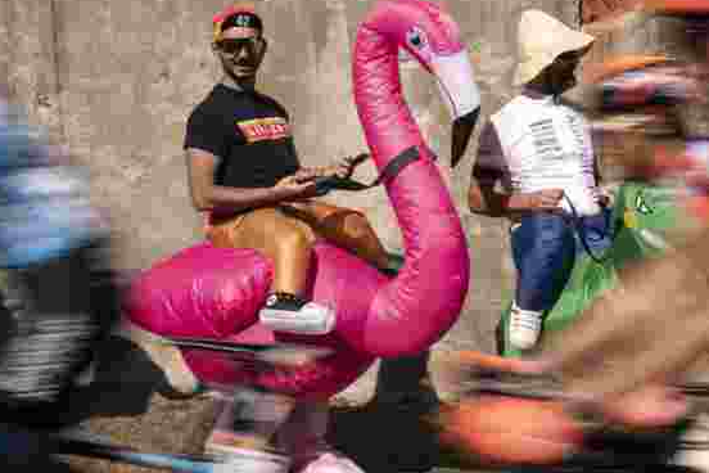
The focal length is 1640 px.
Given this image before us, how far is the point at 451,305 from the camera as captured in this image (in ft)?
20.8

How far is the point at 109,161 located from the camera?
29.9ft

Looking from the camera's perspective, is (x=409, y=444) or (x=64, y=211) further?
(x=409, y=444)

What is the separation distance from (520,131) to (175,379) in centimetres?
280

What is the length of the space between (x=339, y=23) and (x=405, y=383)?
1.97 metres

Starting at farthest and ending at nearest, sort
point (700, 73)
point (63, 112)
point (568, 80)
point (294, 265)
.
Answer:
point (63, 112) → point (568, 80) → point (294, 265) → point (700, 73)

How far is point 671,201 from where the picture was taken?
21.4 ft

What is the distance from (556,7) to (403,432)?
2.45 metres

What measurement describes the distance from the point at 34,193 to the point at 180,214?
5.86 m

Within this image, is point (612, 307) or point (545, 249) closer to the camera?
point (612, 307)

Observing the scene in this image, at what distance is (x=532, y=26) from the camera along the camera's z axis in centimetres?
751

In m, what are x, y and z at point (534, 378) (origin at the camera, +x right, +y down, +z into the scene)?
(0.34, 0.27, 3.06)

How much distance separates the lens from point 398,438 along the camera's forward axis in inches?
308

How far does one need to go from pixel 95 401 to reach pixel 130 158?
134 cm

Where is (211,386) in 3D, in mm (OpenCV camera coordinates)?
(-390, 408, 4505)

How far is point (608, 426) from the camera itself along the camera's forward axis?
2.91 metres

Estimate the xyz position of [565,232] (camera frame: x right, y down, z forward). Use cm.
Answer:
(90, -2, 698)

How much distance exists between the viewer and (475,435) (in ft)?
9.27

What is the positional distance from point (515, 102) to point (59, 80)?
2.94m

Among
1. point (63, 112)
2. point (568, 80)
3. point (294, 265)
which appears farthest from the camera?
point (63, 112)

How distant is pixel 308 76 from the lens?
8896mm

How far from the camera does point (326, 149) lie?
8.93 m

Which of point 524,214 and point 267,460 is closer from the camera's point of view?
point 267,460
